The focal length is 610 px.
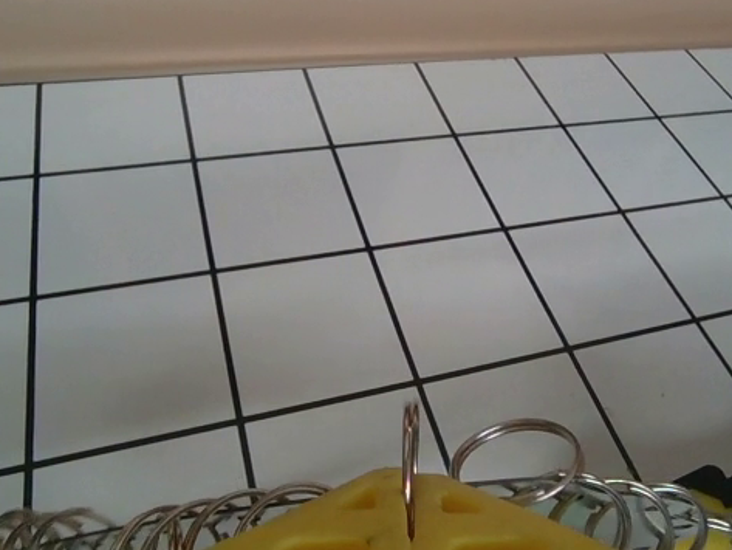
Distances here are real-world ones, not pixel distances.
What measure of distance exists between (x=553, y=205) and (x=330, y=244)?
0.172 m

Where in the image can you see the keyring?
(519,453)

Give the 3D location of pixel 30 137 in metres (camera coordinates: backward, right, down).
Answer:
(-0.433, -0.231, -0.095)

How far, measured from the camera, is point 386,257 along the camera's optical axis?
1.316 feet

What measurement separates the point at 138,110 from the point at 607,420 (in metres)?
0.388

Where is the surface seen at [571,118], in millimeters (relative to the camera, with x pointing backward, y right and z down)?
(-519, 178, -135)

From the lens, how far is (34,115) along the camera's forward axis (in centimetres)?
44.6

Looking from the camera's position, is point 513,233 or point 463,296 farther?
point 513,233

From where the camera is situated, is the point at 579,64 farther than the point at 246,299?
Yes

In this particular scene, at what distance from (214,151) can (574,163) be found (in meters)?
0.278

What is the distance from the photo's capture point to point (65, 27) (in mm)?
483

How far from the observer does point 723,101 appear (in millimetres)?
565

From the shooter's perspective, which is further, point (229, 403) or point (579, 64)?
point (579, 64)

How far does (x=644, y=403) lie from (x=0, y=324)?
36.9cm

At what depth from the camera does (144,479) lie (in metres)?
0.300

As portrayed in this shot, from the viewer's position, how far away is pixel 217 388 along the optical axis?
33.3 centimetres

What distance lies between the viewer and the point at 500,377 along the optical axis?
0.355 metres

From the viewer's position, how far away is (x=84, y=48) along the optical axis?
49.5 centimetres
